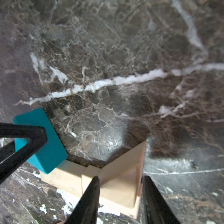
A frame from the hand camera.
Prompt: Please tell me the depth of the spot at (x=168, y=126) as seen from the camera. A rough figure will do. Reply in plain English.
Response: It's roughly 0.09 metres from the lens.

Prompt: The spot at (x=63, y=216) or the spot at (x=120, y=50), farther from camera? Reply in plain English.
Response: The spot at (x=63, y=216) sits farther back.

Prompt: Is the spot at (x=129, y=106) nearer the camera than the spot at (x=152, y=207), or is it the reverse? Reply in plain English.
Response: The spot at (x=152, y=207) is in front.

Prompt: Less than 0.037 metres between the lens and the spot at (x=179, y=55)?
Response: no

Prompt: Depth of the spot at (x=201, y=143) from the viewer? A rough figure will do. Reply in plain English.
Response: Depth: 0.09 metres.

